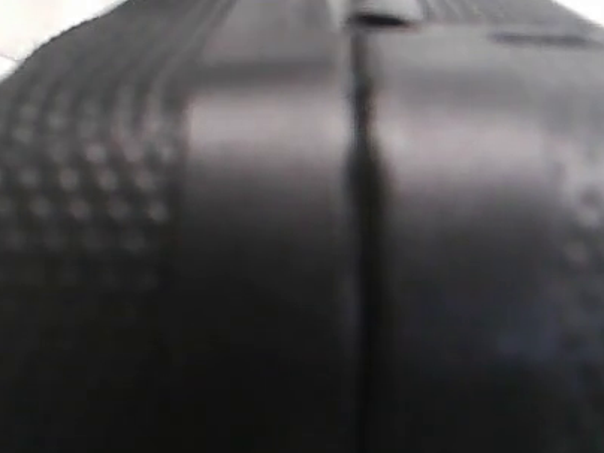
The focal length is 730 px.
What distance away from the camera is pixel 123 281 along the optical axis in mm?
50

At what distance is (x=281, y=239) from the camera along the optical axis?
0.050 metres

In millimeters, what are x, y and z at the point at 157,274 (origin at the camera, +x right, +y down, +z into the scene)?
(-10, 3, 50)

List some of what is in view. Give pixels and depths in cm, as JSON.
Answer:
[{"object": "case", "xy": [347, 274], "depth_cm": 5.0}]

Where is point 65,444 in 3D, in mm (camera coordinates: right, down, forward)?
(-17, 16, 53)

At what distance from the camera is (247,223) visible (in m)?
0.050

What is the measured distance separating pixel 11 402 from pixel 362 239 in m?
0.027

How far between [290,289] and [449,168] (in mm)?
13

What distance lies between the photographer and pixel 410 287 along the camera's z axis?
1.95 inches

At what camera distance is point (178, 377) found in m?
0.051

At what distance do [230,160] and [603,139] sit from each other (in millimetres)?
25

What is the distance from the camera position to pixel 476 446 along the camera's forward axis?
5.1 cm

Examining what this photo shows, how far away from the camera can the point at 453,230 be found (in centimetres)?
4.9

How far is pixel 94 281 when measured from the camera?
0.050 metres
